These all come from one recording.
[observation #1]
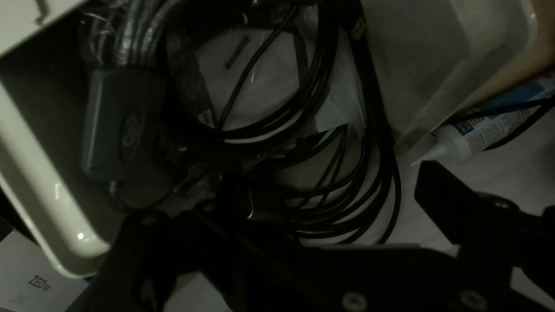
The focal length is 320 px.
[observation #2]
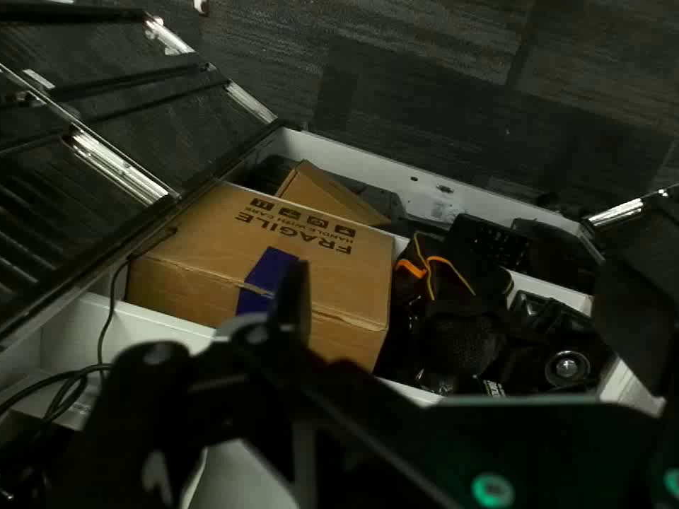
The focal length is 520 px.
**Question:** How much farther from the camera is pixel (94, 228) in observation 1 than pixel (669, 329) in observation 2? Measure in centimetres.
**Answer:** 3.2 cm.

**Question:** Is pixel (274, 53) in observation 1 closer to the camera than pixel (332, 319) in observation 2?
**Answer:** Yes.

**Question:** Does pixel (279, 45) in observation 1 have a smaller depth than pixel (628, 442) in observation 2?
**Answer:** No.

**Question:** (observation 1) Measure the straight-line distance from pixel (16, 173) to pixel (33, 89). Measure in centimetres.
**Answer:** About 4.5 cm.

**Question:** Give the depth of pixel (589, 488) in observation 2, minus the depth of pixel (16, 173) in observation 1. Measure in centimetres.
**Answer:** -7.1 cm.

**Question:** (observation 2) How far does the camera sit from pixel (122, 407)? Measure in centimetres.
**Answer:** About 9.1 cm.

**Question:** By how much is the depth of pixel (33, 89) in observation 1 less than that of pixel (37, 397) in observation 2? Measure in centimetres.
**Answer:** 35.5 cm.

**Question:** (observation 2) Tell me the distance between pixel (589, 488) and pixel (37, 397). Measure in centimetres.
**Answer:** About 55.9 cm.

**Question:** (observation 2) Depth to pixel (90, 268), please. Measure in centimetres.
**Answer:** About 50.6 cm.

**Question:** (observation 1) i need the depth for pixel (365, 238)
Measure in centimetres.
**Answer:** About 36.0 cm.

